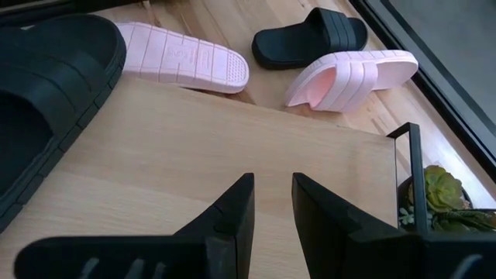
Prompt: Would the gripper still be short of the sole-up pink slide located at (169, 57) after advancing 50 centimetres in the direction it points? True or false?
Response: false

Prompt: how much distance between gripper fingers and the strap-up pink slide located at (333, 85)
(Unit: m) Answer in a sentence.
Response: The strap-up pink slide located at (333, 85) is located 0.307 metres from the end effector's fingertips.

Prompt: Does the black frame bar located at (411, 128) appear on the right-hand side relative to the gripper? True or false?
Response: true

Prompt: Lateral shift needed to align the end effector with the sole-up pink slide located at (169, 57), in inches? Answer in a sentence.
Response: With respect to the gripper tips, the lateral displacement of the sole-up pink slide located at (169, 57) is 5.4 inches left.

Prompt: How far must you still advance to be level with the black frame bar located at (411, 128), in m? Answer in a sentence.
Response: Only counting the approach direction, the black frame bar located at (411, 128) is forward of the fingertip plane by 0.133 metres.

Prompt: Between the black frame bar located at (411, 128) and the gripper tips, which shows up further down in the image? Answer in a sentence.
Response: In the image, the gripper tips appear further down.

